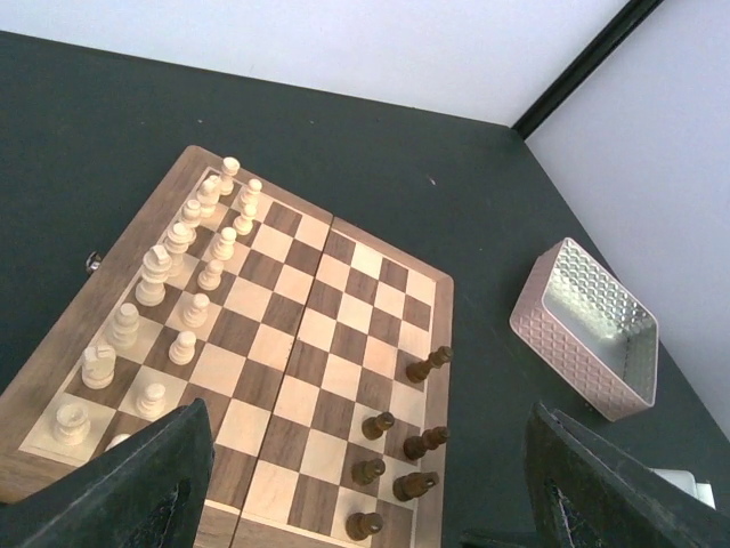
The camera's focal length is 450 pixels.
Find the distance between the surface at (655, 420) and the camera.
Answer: 0.560 m.
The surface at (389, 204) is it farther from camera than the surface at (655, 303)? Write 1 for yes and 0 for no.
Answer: 0
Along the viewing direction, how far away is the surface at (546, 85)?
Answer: 0.814 m.
